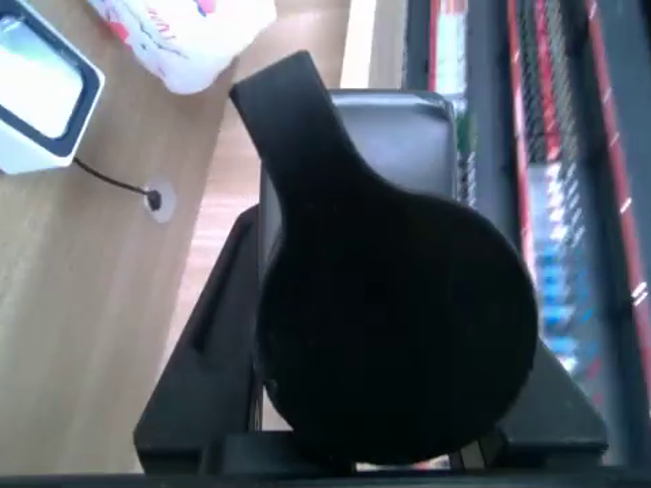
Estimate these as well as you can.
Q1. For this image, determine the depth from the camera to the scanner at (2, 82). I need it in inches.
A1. 10.7 inches

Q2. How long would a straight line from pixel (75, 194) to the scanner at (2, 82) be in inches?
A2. 5.5 inches

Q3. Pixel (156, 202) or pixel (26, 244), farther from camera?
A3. pixel (156, 202)

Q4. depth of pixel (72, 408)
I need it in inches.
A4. 15.4 inches

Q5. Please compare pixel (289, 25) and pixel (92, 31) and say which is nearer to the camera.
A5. pixel (92, 31)

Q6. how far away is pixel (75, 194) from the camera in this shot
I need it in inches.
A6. 15.6 inches

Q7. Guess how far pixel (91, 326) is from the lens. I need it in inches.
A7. 16.3 inches

